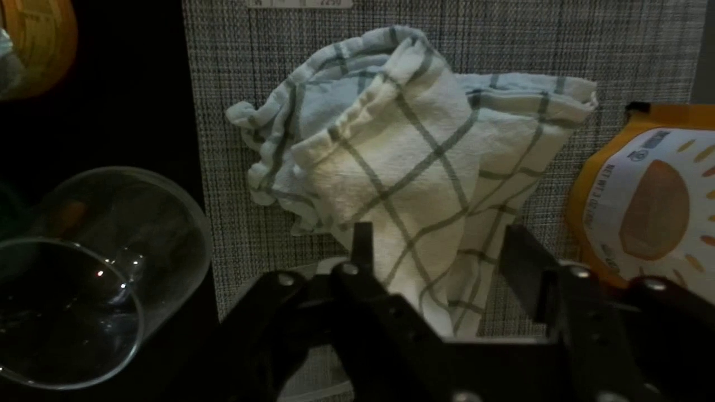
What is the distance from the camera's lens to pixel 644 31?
26.8 cm

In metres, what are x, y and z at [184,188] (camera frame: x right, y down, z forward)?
(-0.112, -0.009, 0.259)

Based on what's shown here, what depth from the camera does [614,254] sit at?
0.276 meters

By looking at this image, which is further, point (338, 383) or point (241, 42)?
point (338, 383)

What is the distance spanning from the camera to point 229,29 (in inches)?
9.13

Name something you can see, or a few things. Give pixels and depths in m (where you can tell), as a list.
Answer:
- grey towel (223, 49): 0.235 m
- white towel (408, 151): 0.208 m
- clear glass (111, 251)

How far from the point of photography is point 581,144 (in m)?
0.289

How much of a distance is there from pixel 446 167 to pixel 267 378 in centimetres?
14.6

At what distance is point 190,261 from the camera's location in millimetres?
271

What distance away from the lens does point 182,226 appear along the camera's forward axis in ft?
0.858

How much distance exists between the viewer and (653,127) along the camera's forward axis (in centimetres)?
27.7

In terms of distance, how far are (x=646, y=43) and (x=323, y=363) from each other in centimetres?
32.5

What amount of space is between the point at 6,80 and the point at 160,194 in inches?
3.56

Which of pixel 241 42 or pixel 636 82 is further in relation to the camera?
pixel 636 82

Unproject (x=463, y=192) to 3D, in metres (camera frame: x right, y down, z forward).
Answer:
(0.054, -0.005, 0.216)

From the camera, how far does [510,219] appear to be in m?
0.284

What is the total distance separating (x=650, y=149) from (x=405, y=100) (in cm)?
16.9

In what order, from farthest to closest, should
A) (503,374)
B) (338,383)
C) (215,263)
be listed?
1. (338,383)
2. (215,263)
3. (503,374)
